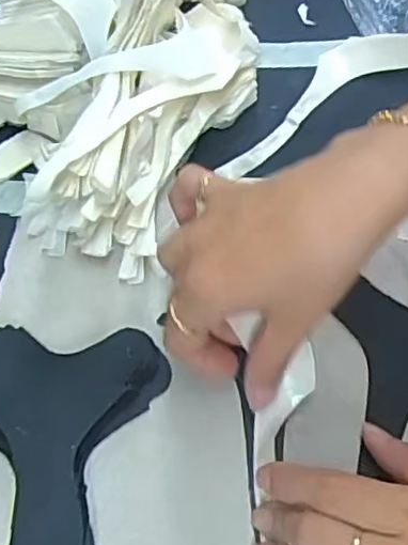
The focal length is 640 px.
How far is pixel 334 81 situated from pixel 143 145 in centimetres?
14.7

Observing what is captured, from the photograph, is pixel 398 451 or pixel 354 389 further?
pixel 354 389

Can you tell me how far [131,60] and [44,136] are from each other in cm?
9.1

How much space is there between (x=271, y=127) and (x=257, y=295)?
0.567 ft

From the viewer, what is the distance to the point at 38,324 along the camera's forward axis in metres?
0.376

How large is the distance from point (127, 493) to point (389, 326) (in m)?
0.159

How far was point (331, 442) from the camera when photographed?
1.141 ft

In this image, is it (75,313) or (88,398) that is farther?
(75,313)

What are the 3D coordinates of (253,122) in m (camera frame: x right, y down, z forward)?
(0.033, -0.101, 0.419)

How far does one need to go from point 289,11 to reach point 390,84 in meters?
0.100

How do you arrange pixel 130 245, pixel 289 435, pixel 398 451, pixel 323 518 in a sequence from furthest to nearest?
1. pixel 130 245
2. pixel 289 435
3. pixel 398 451
4. pixel 323 518

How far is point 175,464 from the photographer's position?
34.4 centimetres

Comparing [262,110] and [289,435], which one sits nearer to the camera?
[289,435]

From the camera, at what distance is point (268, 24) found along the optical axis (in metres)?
0.449

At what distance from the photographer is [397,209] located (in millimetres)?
270

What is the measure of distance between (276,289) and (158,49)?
0.176 metres

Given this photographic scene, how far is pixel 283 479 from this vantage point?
308mm

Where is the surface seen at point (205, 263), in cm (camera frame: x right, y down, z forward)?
(0.1, -0.5, 28.6)

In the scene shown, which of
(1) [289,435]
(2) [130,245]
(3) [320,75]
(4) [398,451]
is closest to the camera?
(4) [398,451]

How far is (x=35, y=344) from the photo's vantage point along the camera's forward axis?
367 millimetres

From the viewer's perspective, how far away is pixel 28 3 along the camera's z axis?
40.8cm

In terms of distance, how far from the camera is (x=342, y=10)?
1.483 ft

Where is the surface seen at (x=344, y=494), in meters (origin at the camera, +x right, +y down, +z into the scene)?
(0.058, 0.088, 0.281)
